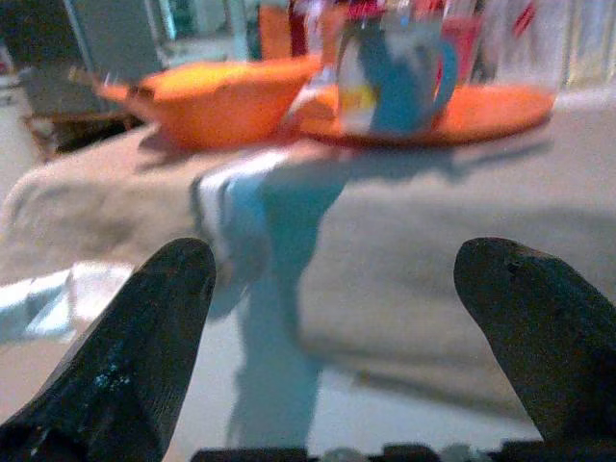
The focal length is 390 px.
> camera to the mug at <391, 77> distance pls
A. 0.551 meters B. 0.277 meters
B.
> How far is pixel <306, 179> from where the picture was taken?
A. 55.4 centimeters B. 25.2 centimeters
B.
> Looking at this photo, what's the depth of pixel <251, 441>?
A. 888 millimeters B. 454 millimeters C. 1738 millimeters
B.
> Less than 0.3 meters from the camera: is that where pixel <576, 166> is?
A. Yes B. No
A.
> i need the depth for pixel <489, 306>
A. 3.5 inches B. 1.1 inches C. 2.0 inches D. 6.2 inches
A.
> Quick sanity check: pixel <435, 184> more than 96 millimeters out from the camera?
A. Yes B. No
A.
